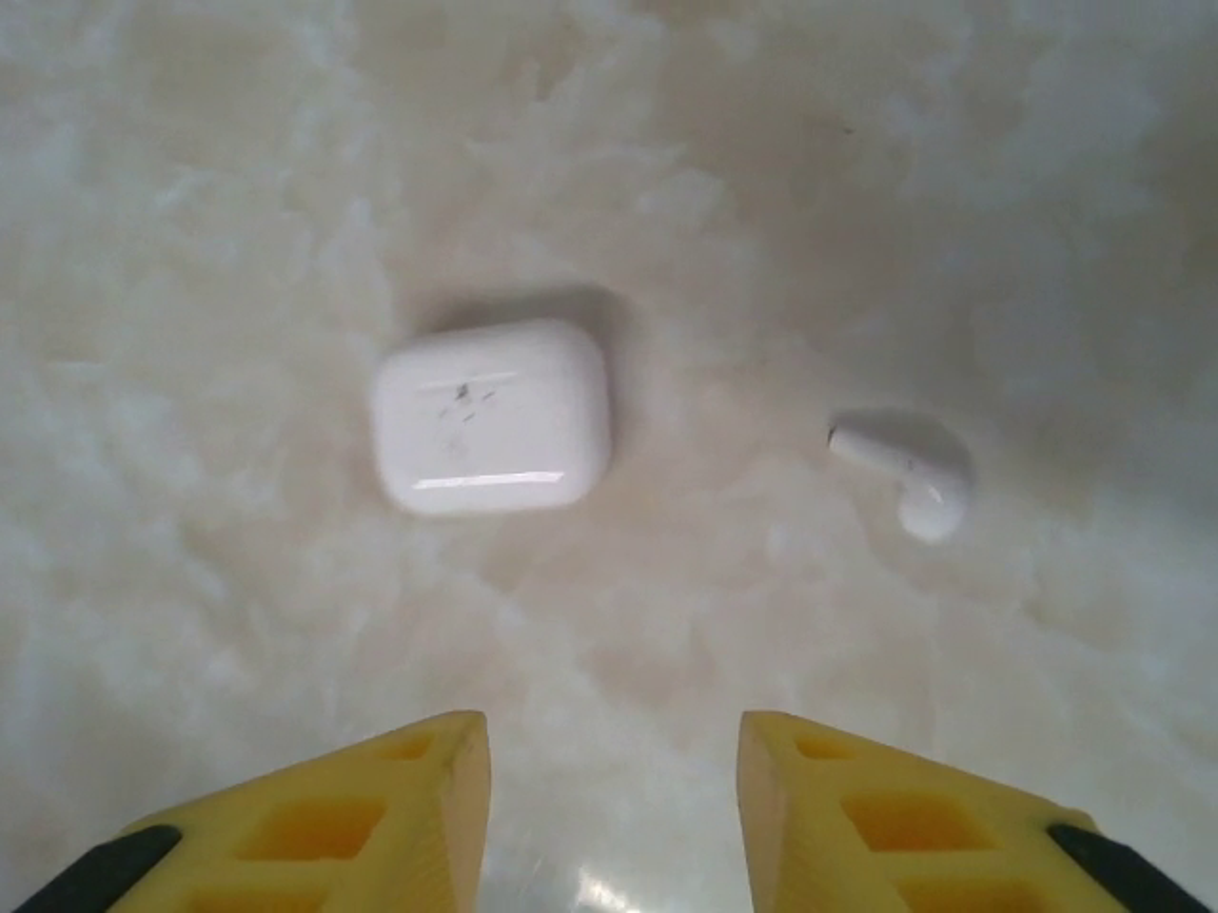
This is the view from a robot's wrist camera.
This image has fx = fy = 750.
> Would the shut case go between two walls 2.5 centimetres apart? Write 1 for yes and 0 for no.
0
> How far does the shut case lie from the point of view of this shot? Give it in cm.
~17.3 centimetres.
> Depth check: which is nearer the camera, the bench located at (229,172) or the loose earbud?
The loose earbud.
